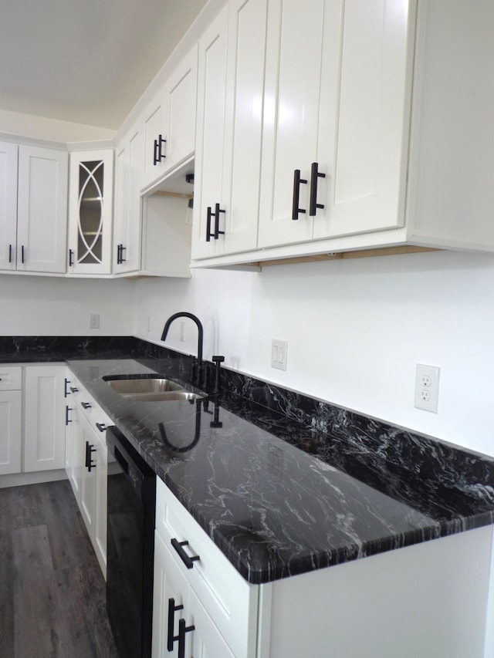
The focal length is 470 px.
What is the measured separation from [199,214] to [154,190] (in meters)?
0.86

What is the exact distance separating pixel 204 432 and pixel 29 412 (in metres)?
2.07

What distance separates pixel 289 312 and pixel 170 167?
914mm

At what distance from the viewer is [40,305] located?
3549 mm

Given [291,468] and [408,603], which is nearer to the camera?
[408,603]

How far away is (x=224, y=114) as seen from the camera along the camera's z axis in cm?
159

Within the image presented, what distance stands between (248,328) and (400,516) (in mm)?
1221

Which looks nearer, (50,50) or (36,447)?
(50,50)

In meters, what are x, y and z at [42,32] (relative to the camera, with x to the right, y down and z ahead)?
(-1.04, -1.51, 2.37)

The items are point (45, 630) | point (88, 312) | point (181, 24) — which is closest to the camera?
point (45, 630)

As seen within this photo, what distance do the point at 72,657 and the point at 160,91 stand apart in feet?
7.87

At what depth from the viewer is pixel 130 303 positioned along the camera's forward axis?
12.7 feet

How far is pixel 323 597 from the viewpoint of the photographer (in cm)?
81

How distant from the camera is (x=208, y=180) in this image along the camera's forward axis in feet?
5.57

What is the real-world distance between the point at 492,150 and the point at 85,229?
2927 millimetres

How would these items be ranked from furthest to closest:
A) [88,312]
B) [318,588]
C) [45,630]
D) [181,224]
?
[88,312], [181,224], [45,630], [318,588]

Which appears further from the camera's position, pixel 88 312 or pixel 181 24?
pixel 88 312

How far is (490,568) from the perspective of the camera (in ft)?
3.26

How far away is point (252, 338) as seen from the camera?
78.7 inches

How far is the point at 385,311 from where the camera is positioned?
129cm

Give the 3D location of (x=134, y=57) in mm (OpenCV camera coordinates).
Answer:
(-624, -1511, 2588)

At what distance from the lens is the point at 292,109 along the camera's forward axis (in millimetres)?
1195

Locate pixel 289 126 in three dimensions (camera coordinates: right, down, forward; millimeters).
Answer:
(110, -527, 1212)
